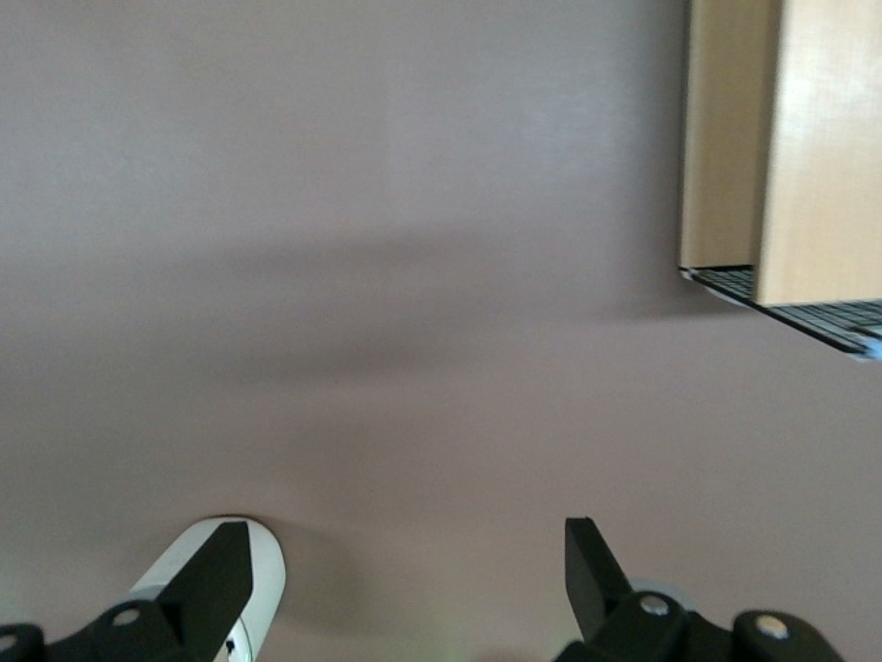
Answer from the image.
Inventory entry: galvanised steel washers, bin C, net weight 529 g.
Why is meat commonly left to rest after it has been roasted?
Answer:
Resting allows the meat to retain more of its juices when it is carved.
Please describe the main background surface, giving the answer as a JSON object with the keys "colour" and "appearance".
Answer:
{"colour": "greyish beige", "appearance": "plain and smooth with soft shadows"}
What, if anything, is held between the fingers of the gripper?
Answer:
Nothing is held between them.
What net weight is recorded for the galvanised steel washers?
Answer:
The recorded net weight is 529 g.
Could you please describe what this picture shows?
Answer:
The picture shows two black gripper fingers in front of a plain greyish-beige surface, with a white rounded object behind the left finger and pale wood-coloured panels above a dark grid-patterned base at the upper right.
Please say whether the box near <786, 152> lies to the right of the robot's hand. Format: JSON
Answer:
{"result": true}
